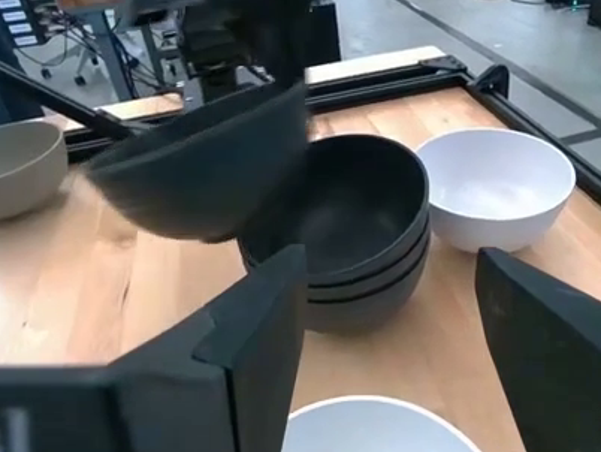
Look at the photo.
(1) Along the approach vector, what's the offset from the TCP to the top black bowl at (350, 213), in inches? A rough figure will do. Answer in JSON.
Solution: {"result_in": 12}
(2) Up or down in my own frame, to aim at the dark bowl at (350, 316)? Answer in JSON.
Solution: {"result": "down"}
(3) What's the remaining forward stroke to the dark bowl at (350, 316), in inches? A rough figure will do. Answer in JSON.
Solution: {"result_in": 7}
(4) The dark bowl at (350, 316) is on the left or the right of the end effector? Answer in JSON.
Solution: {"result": "left"}
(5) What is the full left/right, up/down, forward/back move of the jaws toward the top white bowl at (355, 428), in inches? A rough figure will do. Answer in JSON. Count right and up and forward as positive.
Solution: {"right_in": 0, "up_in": -7, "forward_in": 4}
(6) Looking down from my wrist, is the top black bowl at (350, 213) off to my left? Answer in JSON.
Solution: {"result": true}
